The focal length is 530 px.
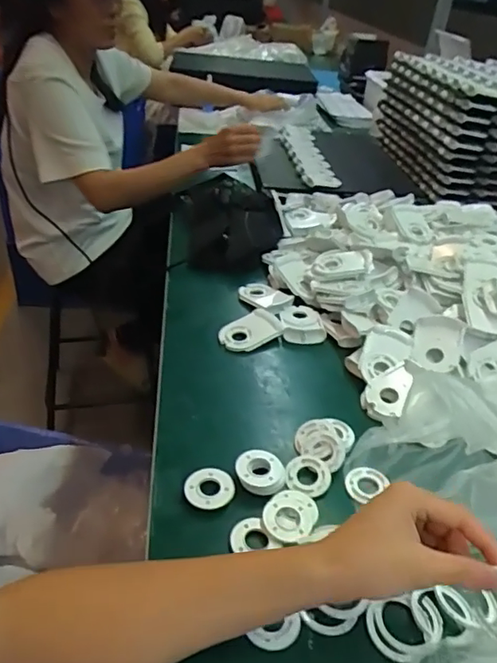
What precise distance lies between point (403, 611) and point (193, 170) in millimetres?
867

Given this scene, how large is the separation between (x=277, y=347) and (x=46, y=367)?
1476 mm

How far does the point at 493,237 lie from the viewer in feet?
2.823

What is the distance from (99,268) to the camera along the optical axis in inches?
49.85

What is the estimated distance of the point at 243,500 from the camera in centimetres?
49.5

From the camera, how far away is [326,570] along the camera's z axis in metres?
0.360

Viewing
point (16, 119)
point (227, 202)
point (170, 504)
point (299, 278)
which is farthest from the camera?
point (16, 119)

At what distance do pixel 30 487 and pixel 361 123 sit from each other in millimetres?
1468

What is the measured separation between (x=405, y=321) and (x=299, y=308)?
153 mm

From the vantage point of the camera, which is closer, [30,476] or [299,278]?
[299,278]

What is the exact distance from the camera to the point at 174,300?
0.783 meters

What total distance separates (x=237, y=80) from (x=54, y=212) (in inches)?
29.25

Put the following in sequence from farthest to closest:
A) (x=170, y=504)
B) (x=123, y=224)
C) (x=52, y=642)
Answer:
(x=123, y=224)
(x=170, y=504)
(x=52, y=642)

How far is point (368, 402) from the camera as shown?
24.35 inches

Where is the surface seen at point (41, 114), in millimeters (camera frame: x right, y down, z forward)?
(-397, -415, 1019)

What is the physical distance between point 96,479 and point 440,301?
2.837ft

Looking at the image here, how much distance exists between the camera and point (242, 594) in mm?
360

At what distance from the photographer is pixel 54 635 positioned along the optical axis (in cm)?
34.8

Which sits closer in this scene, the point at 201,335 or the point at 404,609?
the point at 404,609

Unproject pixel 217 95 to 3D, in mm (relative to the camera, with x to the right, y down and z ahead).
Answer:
(-86, -659, 1487)

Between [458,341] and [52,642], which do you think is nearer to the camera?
[52,642]

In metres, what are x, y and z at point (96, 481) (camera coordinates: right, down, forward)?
(-0.346, 0.342, 1.214)

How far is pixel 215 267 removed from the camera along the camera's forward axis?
33.81 inches
